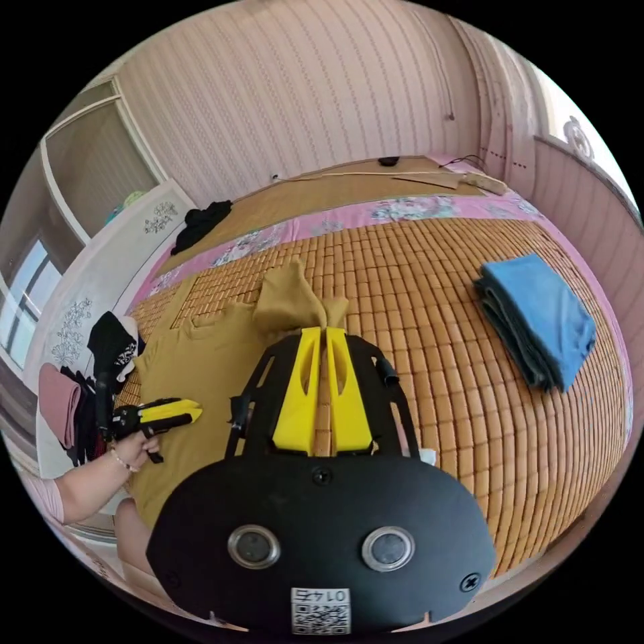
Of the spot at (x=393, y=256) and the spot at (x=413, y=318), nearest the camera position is the spot at (x=413, y=318).
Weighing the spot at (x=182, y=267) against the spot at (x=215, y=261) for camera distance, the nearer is the spot at (x=215, y=261).
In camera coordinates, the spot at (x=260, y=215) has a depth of 33.9 inches.
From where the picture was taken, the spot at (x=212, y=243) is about 33.6 inches away.
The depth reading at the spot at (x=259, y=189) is 50.5 inches.
